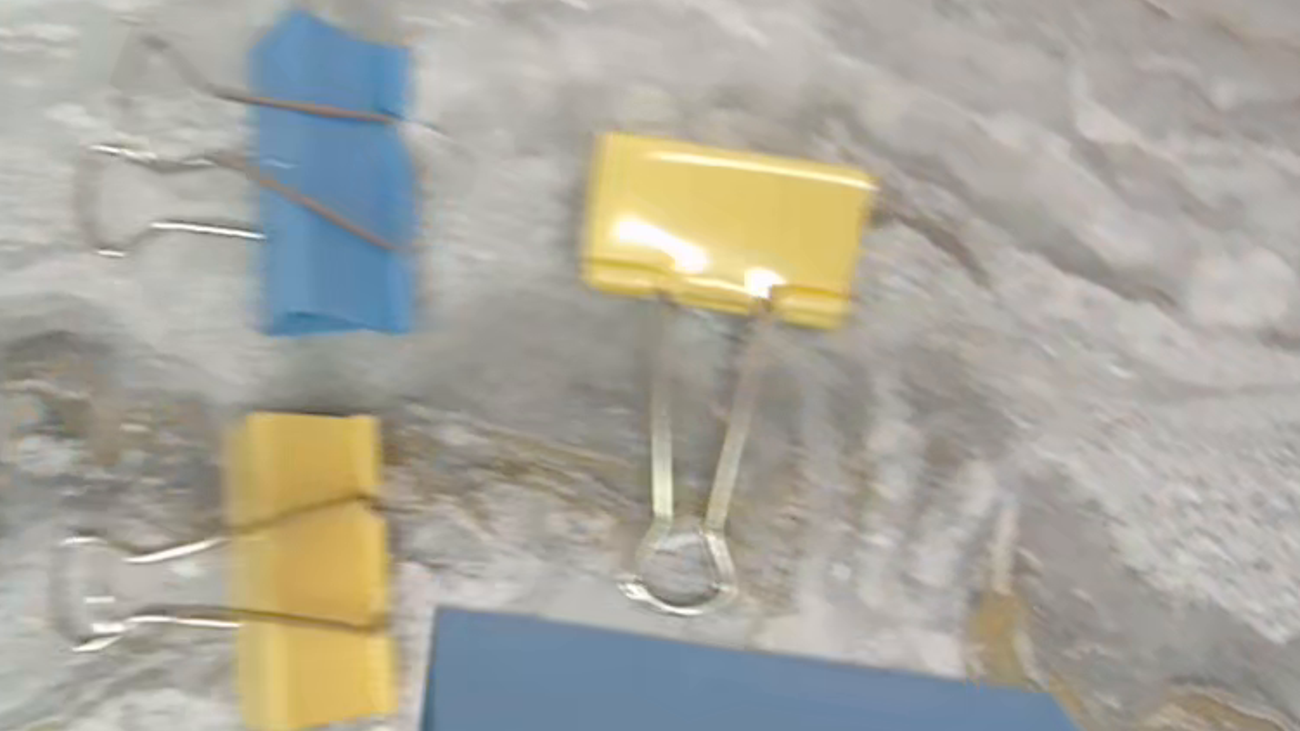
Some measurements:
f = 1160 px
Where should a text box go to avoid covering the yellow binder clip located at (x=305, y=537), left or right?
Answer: Right
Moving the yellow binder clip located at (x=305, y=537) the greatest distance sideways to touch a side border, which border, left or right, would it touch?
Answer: Right
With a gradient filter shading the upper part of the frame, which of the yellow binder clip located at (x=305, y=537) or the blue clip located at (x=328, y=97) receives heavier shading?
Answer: The blue clip
